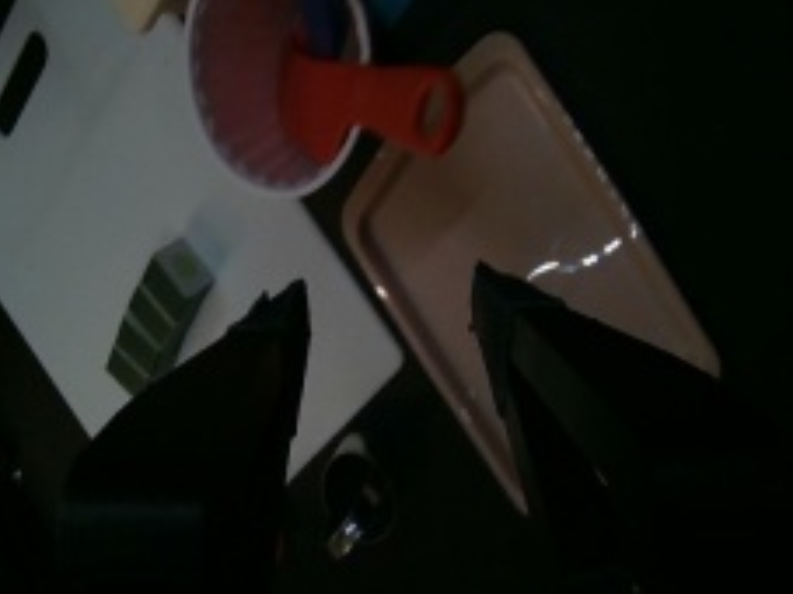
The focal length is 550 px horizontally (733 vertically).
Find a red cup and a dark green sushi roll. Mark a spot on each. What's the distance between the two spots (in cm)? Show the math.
Red cup: pixel (256, 43), depth ~ 28.9 cm
Dark green sushi roll: pixel (158, 309), depth ~ 41.0 cm
Gap in the image plane ~ 15.2 cm
Depth gap = 41.0 - 28.9 = 12.1 cm
Straight-line distance = sqrt(gap in the image plane**2 + depth gap**2) = sqrt(15.2**2 + 12.1**2) = 19.4 cm
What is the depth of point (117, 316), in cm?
46.7
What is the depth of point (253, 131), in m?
0.285
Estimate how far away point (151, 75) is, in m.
0.409
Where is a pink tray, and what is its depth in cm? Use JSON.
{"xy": [536, 228], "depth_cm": 34.3}
